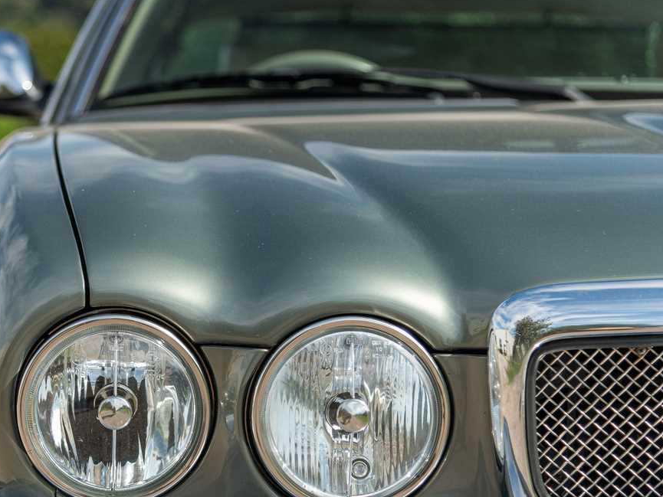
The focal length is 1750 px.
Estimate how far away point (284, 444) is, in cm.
150.0
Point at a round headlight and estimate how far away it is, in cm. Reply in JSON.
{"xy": [351, 416], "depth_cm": 149.1}
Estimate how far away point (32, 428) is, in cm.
151.1
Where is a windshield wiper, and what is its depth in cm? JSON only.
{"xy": [353, 83], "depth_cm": 206.0}
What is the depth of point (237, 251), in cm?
153.4
